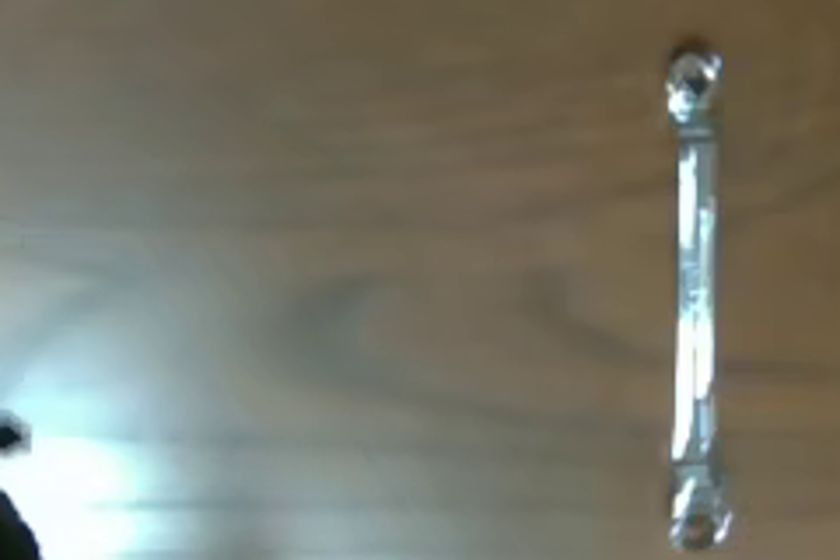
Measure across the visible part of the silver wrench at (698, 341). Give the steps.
Actual size ≈ 17.1 cm
Endpoints: (696, 47), (700, 547)
Size in the image = sqrt((700 - 696)^2 + (547 - 47)^2) = 500 px
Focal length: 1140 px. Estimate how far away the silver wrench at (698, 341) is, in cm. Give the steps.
Distance = focal length * actual size / size in the image = 1140 * 17.1 / 500 = 39.0 cm
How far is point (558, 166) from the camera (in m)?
0.365
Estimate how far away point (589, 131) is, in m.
0.365
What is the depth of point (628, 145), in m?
0.368
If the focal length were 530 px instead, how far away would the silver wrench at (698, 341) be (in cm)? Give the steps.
Distance = focal length * actual size / size in the image = 530 * 17.1 / 500 = 18.1 cm
